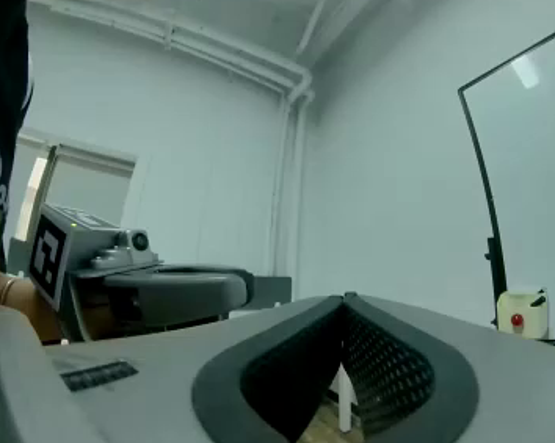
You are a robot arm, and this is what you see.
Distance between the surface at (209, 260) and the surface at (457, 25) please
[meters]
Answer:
~1.96 m
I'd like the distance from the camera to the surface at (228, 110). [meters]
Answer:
~1.67 m
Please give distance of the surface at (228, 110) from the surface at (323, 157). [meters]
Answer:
~0.81 m
